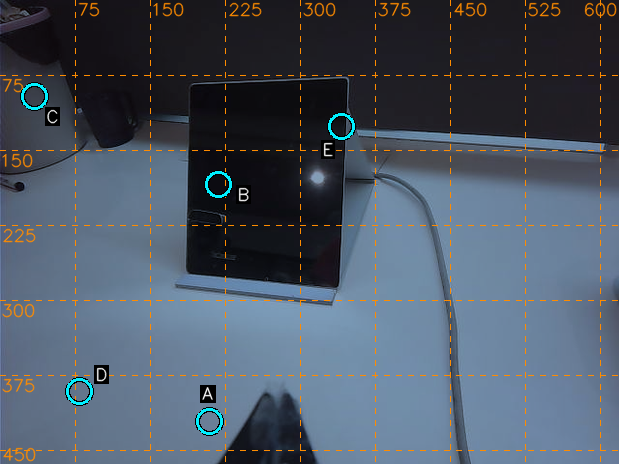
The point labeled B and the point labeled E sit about 165 millimeters from each other.
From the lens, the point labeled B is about 528 millimeters away.
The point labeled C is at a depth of 809 millimeters.
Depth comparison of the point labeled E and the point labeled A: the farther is the point labeled E.
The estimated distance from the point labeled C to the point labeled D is 628 millimeters.
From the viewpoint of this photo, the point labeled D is 422 millimeters away.
